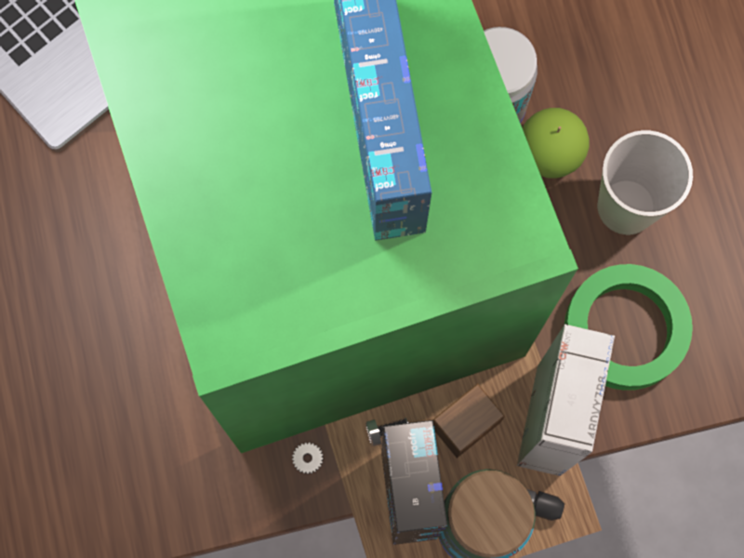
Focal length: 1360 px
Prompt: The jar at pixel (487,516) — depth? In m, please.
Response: About 1.05 m.

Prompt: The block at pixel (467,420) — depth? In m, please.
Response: About 1.16 m.

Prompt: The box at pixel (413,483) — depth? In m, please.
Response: About 1.03 m.

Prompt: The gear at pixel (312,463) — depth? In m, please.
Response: About 1.19 m.

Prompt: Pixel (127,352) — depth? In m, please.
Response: About 1.22 m.

